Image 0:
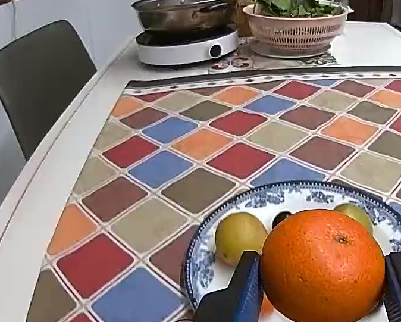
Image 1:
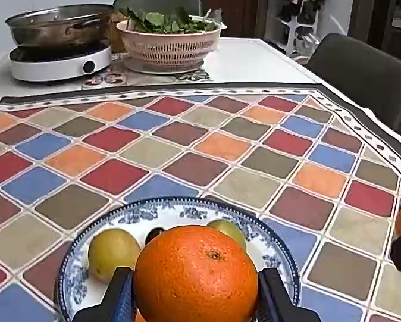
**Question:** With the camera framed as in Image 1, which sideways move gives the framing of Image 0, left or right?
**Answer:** left

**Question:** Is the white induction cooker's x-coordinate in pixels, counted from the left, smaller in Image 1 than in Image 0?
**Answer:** yes

